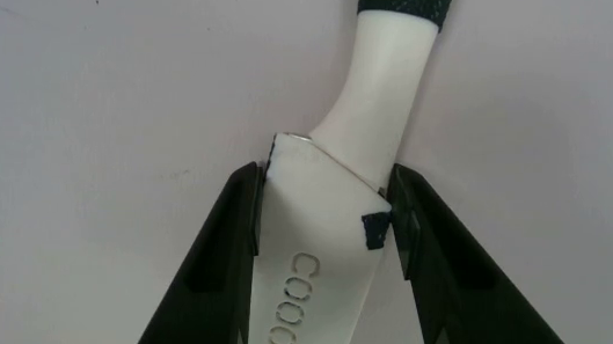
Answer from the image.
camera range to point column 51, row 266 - 12.8 cm
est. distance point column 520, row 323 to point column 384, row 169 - 5.6 cm
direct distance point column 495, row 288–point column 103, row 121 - 11.1 cm
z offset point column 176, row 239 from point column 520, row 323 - 5.3 cm
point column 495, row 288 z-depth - 7.7 cm
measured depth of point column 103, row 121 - 11.1 cm
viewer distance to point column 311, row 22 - 10.3 cm
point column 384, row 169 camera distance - 11.5 cm
